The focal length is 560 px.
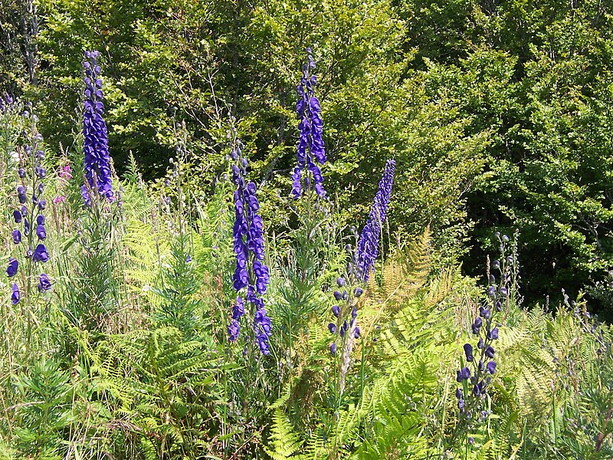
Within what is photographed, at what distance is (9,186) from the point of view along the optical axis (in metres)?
4.38

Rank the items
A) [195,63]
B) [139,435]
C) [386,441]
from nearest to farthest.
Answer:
1. [386,441]
2. [139,435]
3. [195,63]

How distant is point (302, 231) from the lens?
2.43 metres

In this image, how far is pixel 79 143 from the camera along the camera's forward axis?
3.22 m

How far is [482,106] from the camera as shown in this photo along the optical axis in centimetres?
1275

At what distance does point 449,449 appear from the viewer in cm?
199

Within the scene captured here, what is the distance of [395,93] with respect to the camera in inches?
342

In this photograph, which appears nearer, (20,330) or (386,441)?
(386,441)

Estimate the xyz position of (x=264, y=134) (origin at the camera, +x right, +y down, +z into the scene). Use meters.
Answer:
(-0.63, -1.44, 8.44)

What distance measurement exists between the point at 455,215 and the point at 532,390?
8.09m

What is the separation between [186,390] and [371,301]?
0.96 metres

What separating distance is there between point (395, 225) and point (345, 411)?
22.5 feet

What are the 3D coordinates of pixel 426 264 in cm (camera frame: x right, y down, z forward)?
(56, 16, 260)

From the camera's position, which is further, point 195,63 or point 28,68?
point 28,68

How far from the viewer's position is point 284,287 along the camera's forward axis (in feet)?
8.42

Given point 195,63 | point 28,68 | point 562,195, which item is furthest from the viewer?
point 28,68

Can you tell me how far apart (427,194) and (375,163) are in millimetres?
1159

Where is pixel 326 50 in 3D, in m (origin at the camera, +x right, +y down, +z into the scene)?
(0.28, -2.52, 7.83)

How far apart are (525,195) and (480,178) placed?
207cm

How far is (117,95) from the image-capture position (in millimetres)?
7883

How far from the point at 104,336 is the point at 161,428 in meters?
0.69

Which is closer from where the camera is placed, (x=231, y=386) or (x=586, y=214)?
(x=231, y=386)

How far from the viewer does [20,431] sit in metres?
1.75
